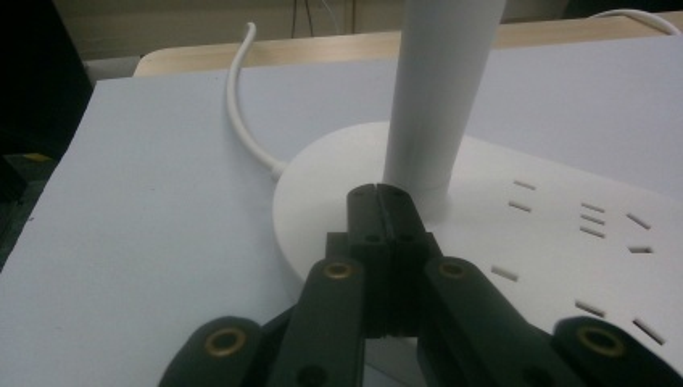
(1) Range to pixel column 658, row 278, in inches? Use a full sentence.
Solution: The distance between the lens and pixel column 658, row 278 is 4.2 in.
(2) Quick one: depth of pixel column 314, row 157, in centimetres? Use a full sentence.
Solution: The camera sees pixel column 314, row 157 at a depth of 14.6 cm.
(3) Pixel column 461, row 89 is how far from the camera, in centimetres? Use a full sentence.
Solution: Measured from the camera, pixel column 461, row 89 is 8.9 cm away.
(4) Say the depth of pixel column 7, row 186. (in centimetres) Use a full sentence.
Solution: Pixel column 7, row 186 appears at a camera distance of 98.0 cm.
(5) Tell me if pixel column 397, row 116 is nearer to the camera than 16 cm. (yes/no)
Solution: yes
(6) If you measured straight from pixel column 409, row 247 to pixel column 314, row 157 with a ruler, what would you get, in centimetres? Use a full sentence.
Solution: The distance from pixel column 409, row 247 to pixel column 314, row 157 is 8.0 cm.
